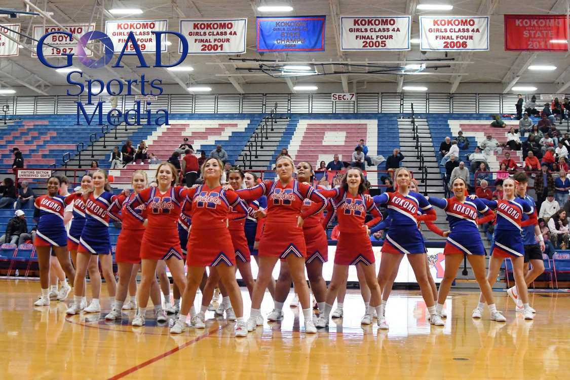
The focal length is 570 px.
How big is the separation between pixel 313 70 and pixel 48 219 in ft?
57.1

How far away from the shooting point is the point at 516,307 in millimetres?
8445

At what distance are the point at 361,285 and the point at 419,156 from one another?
41.3 ft

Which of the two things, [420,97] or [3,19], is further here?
[420,97]

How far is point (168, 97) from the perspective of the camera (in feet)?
100

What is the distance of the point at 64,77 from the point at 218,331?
26.2 meters

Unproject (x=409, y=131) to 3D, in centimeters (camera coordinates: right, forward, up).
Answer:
(526, 2422, 247)

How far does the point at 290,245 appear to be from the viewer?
20.3ft

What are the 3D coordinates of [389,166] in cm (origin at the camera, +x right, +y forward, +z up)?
(326, 1781, 73)

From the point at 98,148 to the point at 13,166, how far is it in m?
5.24

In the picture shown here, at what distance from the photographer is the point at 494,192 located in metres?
14.2

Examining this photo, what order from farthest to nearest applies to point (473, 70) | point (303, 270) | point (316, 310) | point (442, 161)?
point (473, 70)
point (442, 161)
point (316, 310)
point (303, 270)

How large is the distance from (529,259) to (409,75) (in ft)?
62.1

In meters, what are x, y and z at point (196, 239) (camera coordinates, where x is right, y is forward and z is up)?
(-0.92, 5.97, -0.52)

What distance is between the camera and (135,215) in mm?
6848

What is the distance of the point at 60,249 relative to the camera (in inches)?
322

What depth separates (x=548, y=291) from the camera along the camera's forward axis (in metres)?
11.8

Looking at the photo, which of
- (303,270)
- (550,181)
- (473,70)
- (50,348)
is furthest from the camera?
(473,70)

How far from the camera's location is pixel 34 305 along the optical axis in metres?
8.22

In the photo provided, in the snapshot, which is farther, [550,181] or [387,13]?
[387,13]

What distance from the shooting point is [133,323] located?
6512 millimetres

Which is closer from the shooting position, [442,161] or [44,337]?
[44,337]

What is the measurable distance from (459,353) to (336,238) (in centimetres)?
584
